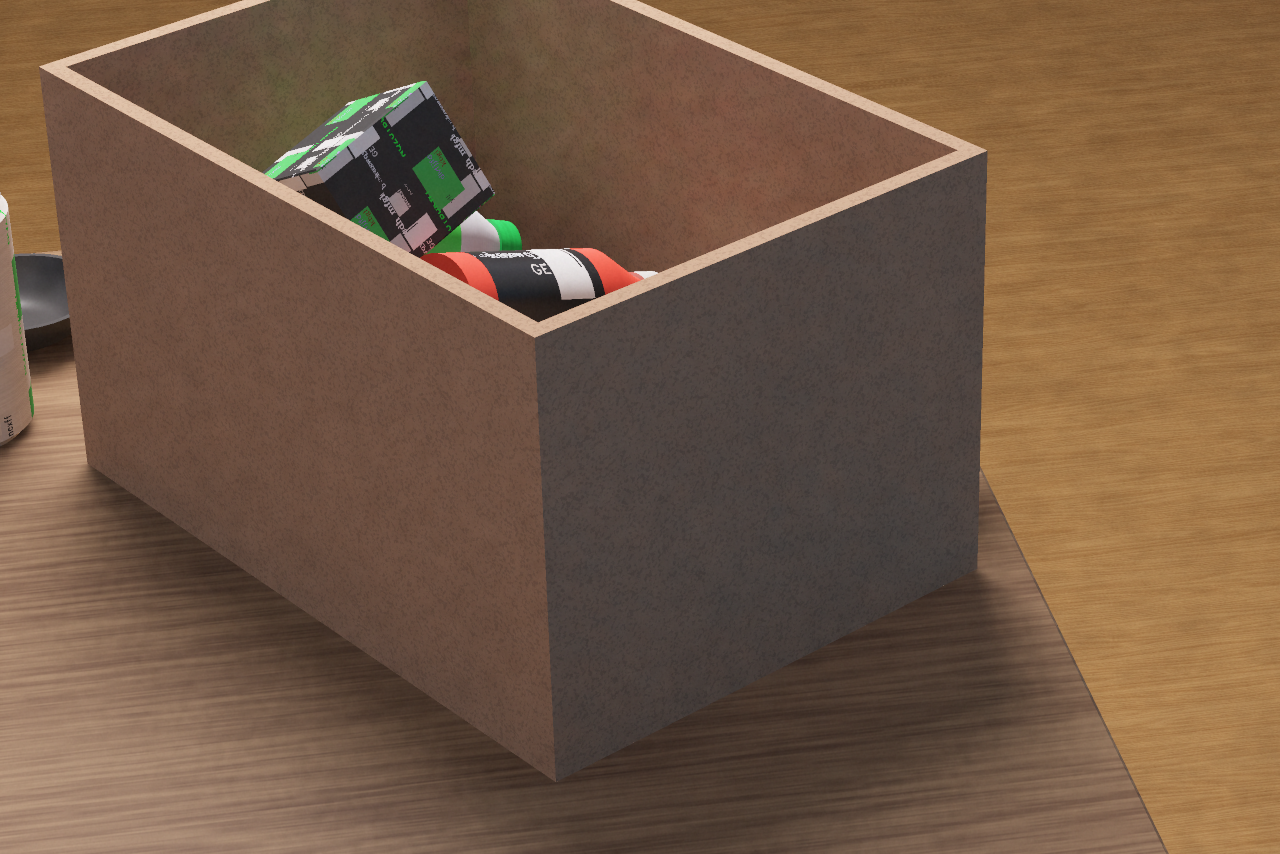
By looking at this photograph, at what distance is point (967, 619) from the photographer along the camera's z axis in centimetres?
161.5

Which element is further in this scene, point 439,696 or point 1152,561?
point 1152,561

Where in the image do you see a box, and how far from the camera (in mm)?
[390, 168], 1576 mm

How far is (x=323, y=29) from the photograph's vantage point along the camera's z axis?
1751 millimetres

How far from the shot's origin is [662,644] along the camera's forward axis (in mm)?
1523

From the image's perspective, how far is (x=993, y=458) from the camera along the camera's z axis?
3334 mm

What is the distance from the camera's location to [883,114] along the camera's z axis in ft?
5.191

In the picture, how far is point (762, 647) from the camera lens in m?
1.569

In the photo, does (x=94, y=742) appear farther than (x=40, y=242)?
No

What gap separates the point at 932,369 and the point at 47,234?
238.6 centimetres

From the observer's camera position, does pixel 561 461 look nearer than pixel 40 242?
Yes

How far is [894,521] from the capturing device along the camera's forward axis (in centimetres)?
159.9

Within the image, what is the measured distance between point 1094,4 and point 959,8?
168mm

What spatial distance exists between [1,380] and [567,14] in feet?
1.126

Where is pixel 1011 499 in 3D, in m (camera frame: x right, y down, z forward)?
(0.351, 0.069, 3.266)

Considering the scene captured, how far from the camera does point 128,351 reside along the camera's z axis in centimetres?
168.7

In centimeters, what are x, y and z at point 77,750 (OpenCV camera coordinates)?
(-25.1, 14.4, 154.1)

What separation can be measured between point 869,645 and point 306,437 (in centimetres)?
27.7
